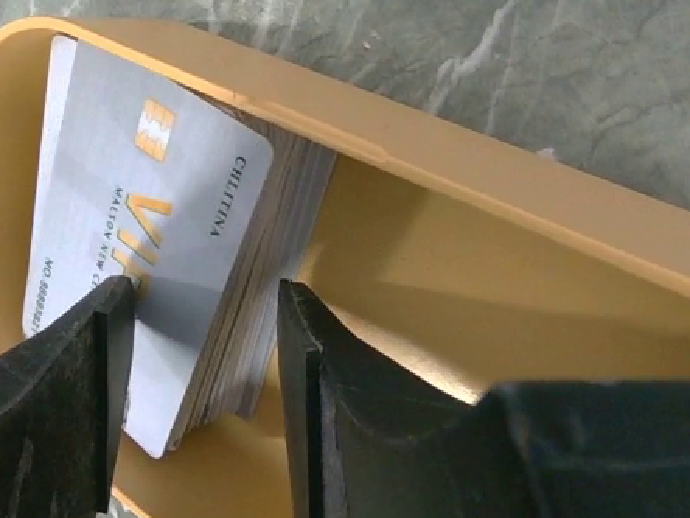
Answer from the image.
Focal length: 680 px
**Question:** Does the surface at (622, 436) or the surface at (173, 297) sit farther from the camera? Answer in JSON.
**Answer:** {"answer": "surface at (173, 297)"}

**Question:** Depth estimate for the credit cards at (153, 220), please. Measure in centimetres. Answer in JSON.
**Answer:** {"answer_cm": 13.7}

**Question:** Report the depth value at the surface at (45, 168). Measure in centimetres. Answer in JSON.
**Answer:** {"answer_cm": 14.7}

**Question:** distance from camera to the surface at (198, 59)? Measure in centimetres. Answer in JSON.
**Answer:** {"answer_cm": 11.9}

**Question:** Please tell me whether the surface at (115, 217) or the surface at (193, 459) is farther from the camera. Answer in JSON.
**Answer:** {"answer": "surface at (193, 459)"}

